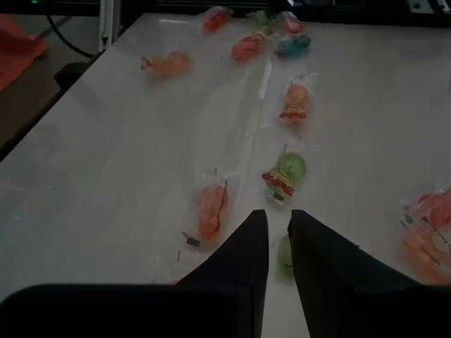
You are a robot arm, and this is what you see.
Operator: How far does the hand have to reach forward to get level with the green candy at (287,173) (inches)?
Robot: 5.1
Operator: can u tell if the green candy at (287,173) is left or right of gripper
Robot: right
